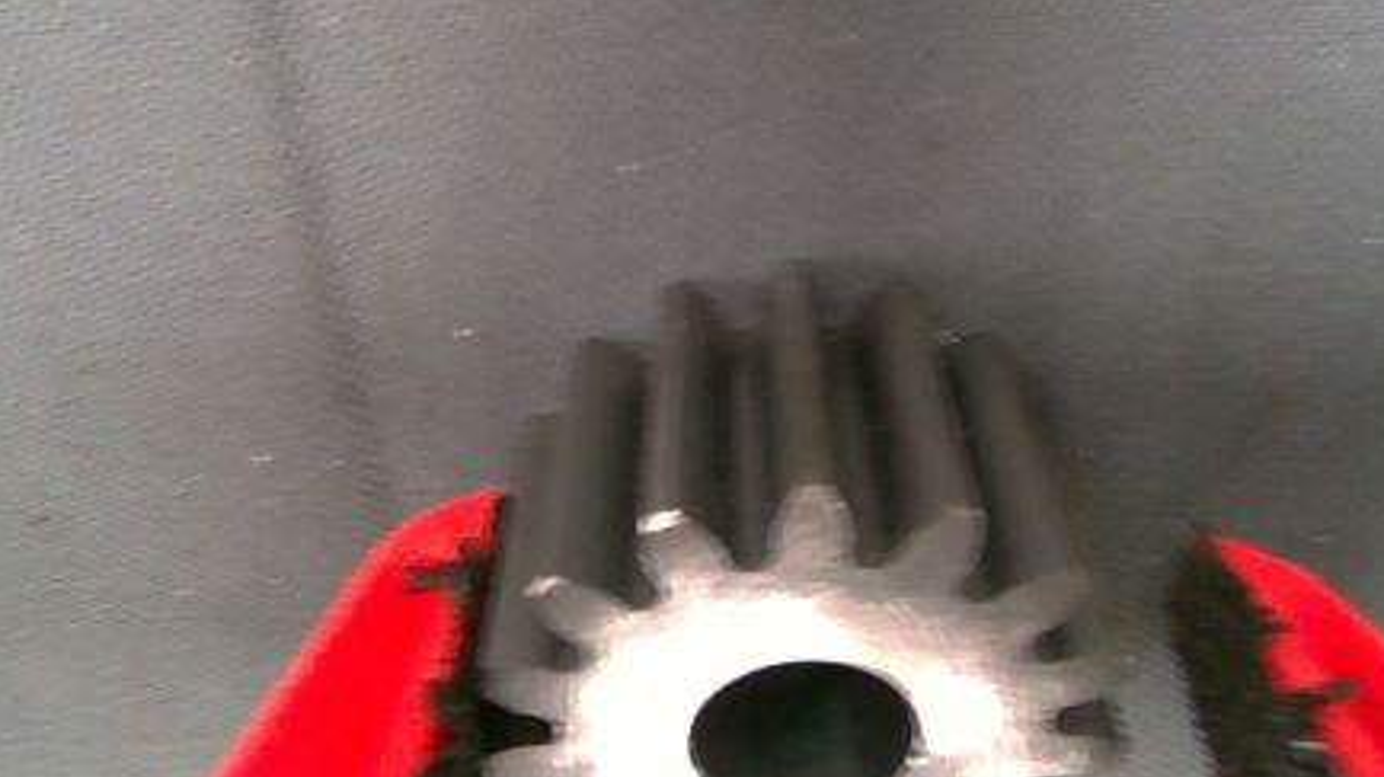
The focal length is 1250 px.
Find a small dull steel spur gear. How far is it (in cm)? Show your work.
Location: (791, 586)
Opposite edges: (484, 640), (1074, 568)
Span in the image = √((1074 - 484)² + (640 - 568)²) = 594 px
True span ≈ 3.6 cm
Distance from the camera = focal length × true span / span in the image = 1250 × 3.6 / 594 = 7.6 cm
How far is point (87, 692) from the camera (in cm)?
11.1
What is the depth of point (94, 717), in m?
0.113
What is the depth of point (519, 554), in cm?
8.5
